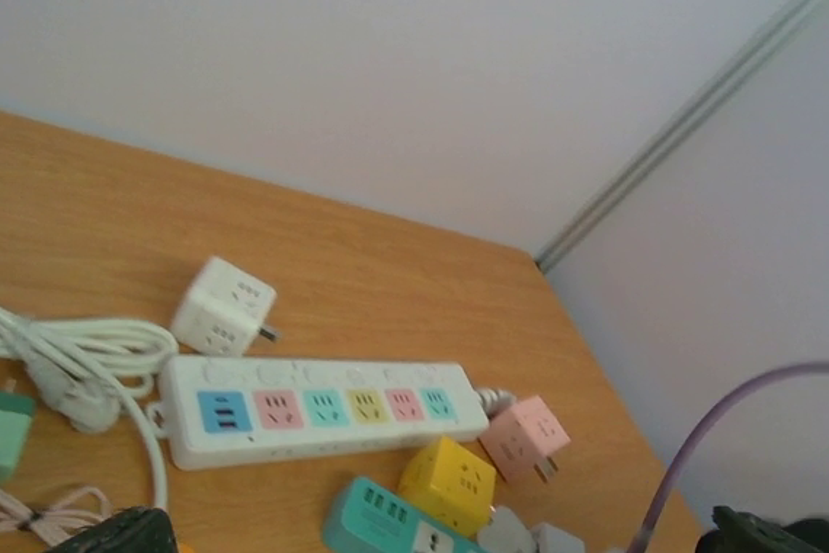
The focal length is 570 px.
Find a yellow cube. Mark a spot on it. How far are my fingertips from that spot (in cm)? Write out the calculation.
Where the fingertips would meet: pixel (438, 541), depth ~ 9.5 cm
Yellow cube: pixel (447, 480), depth ~ 44.4 cm
Forward = object depth - fingertip depth = 44.4 - 9.5 = 34.9 cm
Right of the fingertips ~ 0.9 cm
Down from the fingertips ~ 7.7 cm
Straight-line distance = sqrt(forward**2 + right**2 + down**2) = sqrt(34.9**2 + 0.9**2 + 7.7**2) = 35.8 cm
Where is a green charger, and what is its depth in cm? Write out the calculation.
Position in the image: (5, 415)
Edge pixels: (5, 392), (5, 480)
Apparent size = 480 - 392 = 88 px
True size ~ 5.0 cm
Depth = focal length * true size / apparent size = 570 * 5.0 / 88 = 32.4 cm
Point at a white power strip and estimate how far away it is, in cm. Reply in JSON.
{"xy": [230, 409], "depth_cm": 40.2}
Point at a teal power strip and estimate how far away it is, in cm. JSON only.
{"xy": [373, 526], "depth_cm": 41.2}
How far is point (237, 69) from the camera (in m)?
0.541
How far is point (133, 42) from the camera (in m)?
0.487
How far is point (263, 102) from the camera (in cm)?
58.0
